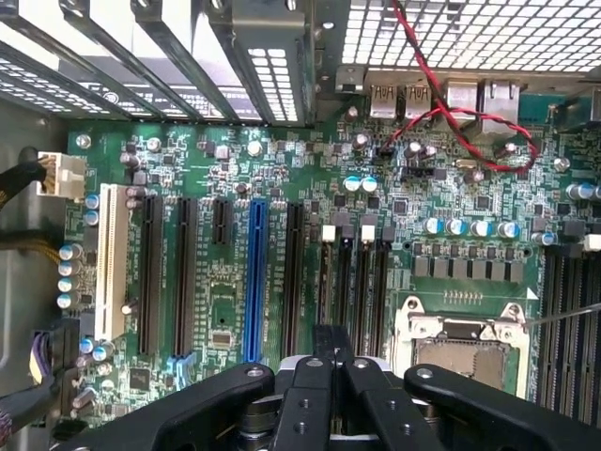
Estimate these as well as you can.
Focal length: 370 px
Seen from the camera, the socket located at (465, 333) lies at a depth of 20.6cm.
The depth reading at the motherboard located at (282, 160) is 21.0cm.
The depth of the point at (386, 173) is 20.7cm.
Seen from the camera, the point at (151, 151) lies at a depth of 21.2cm.
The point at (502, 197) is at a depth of 20.5cm.
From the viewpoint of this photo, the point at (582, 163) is 20.3cm away.
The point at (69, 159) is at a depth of 19.9cm.
